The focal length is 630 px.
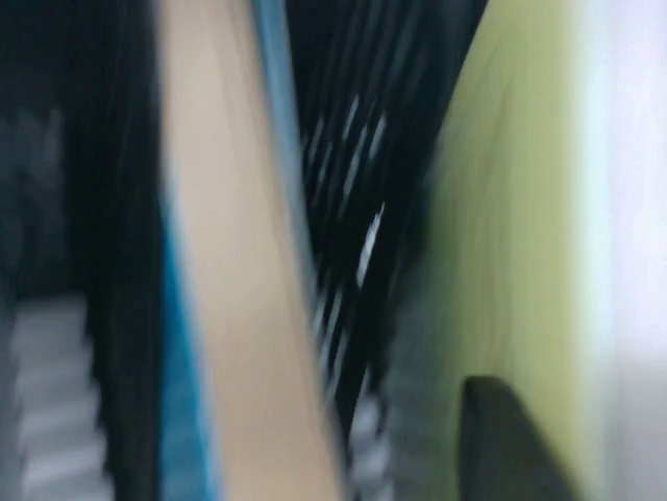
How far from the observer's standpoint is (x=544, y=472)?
0.08m
